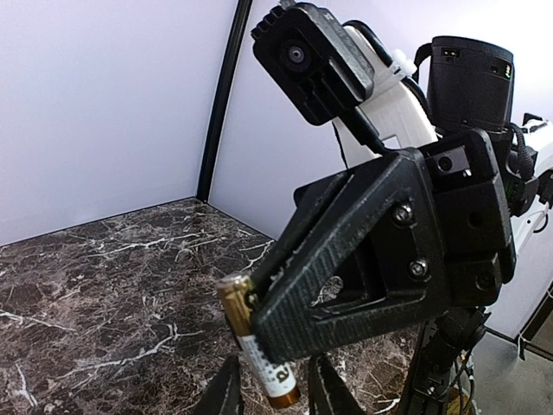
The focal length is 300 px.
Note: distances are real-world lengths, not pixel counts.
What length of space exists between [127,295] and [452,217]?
1.575 ft

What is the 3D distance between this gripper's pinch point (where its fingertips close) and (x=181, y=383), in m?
0.308

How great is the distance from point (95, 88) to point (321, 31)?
0.605 metres

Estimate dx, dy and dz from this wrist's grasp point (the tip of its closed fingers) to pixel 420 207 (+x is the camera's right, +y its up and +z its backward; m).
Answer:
(0.051, 0.055, -0.004)

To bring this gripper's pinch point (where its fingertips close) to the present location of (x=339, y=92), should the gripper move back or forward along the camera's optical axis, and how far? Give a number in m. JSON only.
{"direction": "forward", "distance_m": 0.019}

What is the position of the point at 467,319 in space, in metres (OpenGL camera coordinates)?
(0.300, -0.168, -0.359)

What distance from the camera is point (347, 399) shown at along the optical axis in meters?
0.062

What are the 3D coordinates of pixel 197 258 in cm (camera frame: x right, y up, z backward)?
(-14.9, -10.2, -59.6)

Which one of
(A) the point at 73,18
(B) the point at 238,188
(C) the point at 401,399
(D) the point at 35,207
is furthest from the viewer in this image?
(B) the point at 238,188

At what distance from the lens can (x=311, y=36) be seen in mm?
103

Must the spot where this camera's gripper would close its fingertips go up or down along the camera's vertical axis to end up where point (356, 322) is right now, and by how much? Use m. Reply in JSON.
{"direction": "up", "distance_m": 0.020}

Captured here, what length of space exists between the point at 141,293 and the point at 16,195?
34.1 cm

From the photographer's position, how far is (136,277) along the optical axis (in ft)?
1.602

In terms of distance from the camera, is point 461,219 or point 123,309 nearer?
point 461,219

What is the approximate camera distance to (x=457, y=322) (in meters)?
0.368

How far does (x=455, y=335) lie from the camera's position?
1.211 feet

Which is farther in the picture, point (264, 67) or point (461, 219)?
point (264, 67)

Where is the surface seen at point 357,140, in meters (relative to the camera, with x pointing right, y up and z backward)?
(0.040, 0.031, -0.130)

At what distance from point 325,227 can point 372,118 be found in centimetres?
7.0

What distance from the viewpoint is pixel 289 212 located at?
0.807 m

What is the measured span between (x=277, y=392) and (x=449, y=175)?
9.9 cm

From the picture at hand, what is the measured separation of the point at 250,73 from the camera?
0.797 metres

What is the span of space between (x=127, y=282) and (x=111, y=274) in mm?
38

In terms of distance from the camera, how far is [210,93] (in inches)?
32.35

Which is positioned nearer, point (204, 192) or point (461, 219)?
point (461, 219)

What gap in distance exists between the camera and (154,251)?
578mm

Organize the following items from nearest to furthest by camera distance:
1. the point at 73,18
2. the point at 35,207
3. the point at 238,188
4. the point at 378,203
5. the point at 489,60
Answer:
1. the point at 378,203
2. the point at 489,60
3. the point at 73,18
4. the point at 35,207
5. the point at 238,188
